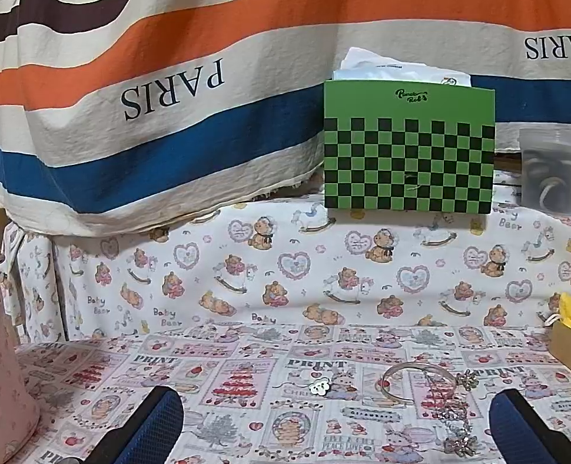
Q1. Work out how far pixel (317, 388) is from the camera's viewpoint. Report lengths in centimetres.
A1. 27.7 centimetres

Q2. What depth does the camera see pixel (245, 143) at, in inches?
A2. 15.6 inches

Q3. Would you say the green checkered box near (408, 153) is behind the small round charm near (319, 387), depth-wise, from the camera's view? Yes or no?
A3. yes

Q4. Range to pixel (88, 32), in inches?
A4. 13.9 inches

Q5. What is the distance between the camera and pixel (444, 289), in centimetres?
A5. 37.2 centimetres

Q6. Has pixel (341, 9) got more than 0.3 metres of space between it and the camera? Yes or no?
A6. yes

